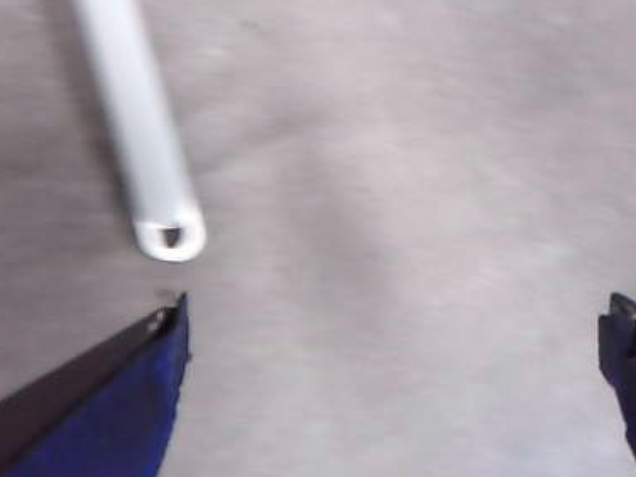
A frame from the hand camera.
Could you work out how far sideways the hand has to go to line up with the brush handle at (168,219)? Left 8.6 centimeters
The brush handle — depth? 28.8 centimeters
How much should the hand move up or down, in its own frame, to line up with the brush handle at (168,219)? Down 4.7 centimeters
